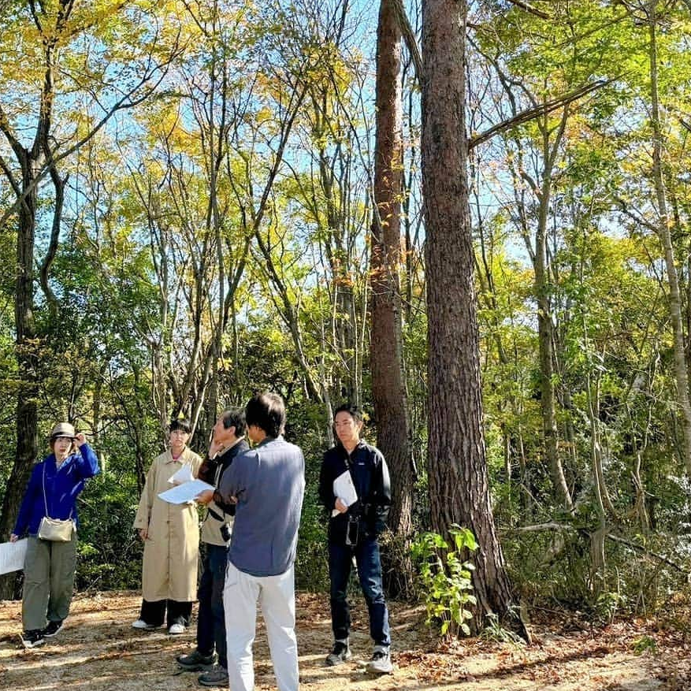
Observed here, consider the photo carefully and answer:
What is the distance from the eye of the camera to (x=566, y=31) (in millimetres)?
6852

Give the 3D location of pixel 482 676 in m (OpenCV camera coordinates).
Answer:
(0.85, 2.06, 4.30)

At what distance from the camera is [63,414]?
38.3 ft

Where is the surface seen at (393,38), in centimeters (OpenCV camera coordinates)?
(53, -338, 742)

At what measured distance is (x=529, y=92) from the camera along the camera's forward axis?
29.3 ft

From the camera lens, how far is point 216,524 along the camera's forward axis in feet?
13.7

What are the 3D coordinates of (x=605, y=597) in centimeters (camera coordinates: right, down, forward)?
(204, 198, 540)

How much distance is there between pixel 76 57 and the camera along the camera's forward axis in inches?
338

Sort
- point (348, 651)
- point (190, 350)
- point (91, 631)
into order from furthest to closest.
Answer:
1. point (190, 350)
2. point (91, 631)
3. point (348, 651)

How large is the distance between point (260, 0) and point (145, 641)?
6.37 m

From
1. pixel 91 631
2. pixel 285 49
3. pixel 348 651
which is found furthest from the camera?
pixel 285 49

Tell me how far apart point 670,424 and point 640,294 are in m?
2.33

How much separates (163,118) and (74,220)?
4291mm

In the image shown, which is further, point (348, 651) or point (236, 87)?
point (236, 87)

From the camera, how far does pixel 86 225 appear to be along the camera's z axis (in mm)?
11509

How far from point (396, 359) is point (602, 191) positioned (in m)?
2.70

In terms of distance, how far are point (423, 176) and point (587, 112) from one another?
9.02 feet

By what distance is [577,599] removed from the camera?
18.7 ft

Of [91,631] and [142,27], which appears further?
[142,27]

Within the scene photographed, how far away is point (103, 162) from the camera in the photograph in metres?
10.9

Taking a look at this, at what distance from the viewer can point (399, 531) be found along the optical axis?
6.73 m

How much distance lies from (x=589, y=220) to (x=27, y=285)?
27.1 feet

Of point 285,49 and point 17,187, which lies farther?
point 17,187
